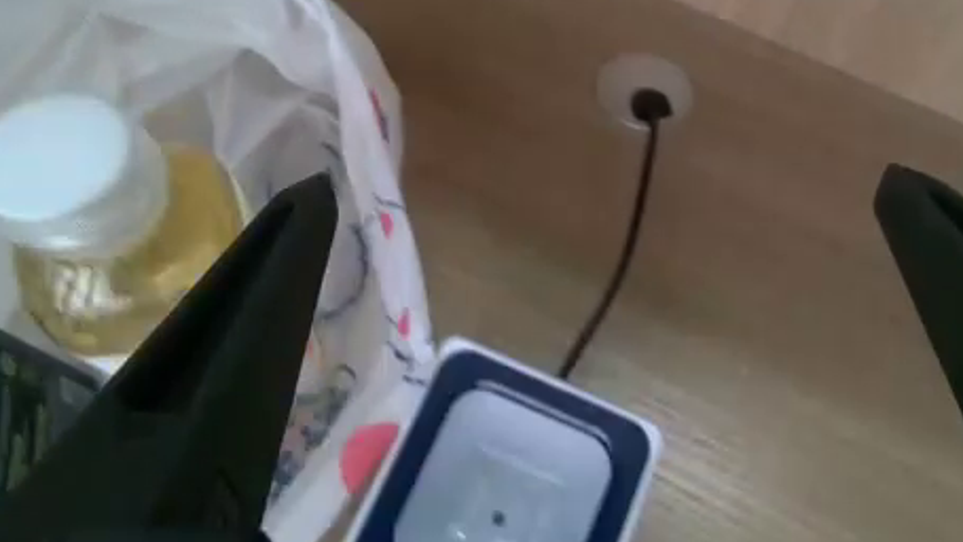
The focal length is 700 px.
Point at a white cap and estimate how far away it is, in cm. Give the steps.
Location: (68, 178)
Opposite edges: (66, 94), (66, 255)
Span in the image = 255 - 94 = 161 px
Physical span ≈ 4.0 cm
Depth = focal length · physical span / span in the image = 700 · 4.0 / 161 = 17.4 cm
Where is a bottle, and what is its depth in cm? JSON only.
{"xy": [115, 210], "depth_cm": 16.9}
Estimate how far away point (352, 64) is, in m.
0.26
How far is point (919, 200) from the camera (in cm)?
10.9
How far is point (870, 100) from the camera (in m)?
0.44
